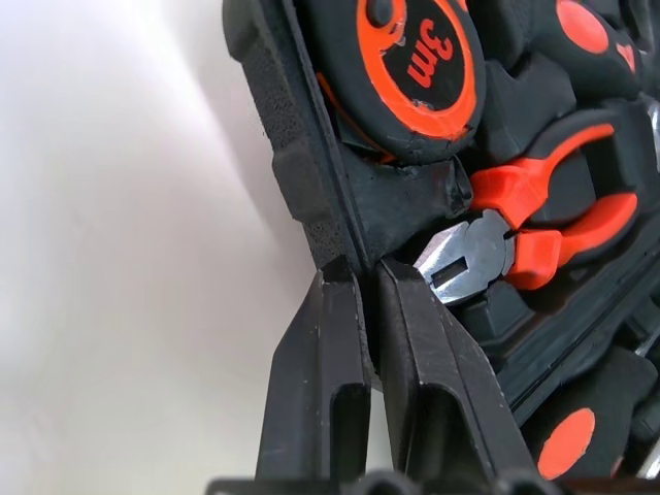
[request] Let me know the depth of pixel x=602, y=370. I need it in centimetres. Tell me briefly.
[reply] About 14.6 centimeters.
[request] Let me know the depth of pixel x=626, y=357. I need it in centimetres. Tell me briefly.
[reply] About 15.2 centimeters.
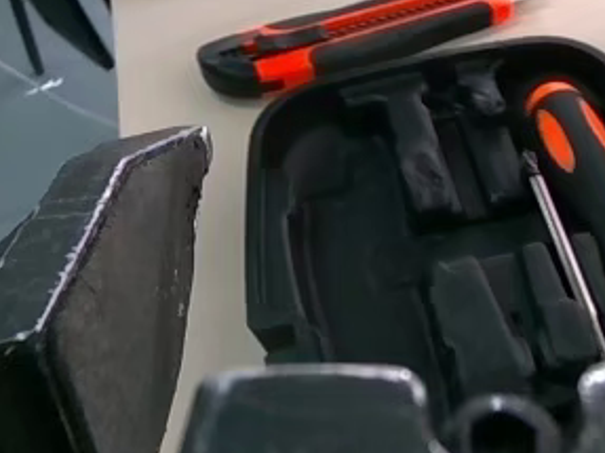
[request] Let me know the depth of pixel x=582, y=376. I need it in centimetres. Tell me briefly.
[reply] About 23.3 centimeters.
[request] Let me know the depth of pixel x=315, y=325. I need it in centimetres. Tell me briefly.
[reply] About 26.1 centimeters.
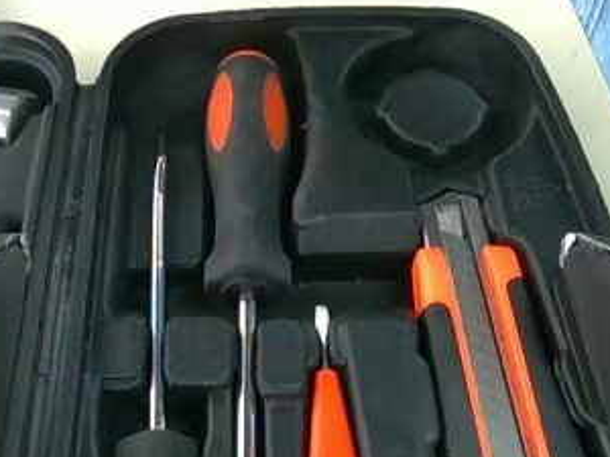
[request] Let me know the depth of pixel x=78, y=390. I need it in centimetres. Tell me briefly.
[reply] About 19.2 centimeters.
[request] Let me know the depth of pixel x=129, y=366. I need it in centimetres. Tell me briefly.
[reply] About 20.2 centimeters.
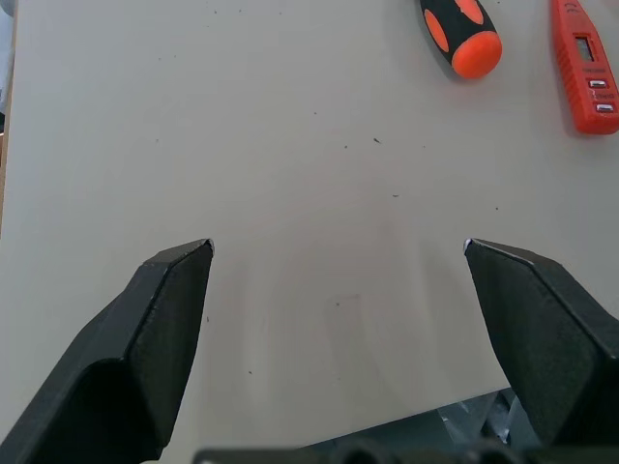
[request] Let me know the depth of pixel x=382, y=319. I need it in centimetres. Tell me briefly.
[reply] About 14.5 centimeters.
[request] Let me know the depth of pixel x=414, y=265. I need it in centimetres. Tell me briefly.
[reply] About 15.1 centimeters.
